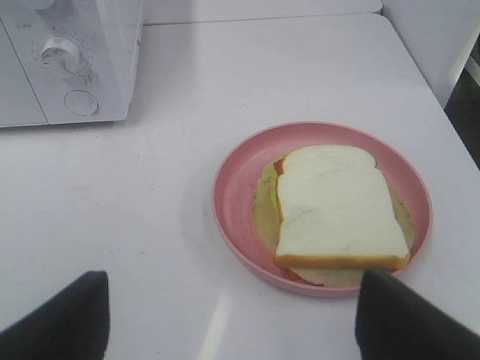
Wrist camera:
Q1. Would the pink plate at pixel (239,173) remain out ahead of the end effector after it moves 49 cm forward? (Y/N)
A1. N

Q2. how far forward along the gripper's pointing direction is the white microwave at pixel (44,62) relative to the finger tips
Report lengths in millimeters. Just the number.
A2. 347

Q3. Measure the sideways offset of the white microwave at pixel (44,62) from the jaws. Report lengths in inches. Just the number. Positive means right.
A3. -7.1

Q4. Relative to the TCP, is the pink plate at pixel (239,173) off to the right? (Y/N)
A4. Y

